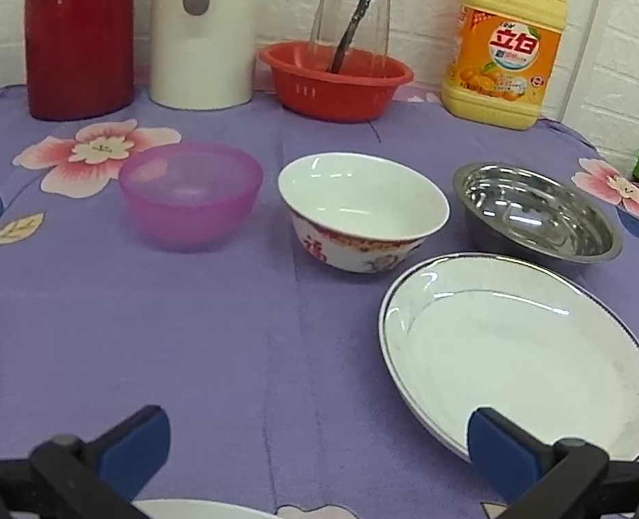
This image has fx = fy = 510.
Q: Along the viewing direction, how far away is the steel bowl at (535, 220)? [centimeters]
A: 40.8 centimeters
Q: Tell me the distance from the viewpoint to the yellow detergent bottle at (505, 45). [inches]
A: 23.8 inches
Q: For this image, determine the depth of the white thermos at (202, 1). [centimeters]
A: 46.3 centimeters
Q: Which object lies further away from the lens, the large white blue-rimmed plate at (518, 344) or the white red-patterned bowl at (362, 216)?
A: The white red-patterned bowl
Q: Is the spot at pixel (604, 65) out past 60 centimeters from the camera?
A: Yep
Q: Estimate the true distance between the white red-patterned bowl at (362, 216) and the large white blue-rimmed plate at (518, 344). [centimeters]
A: 14.8 centimeters
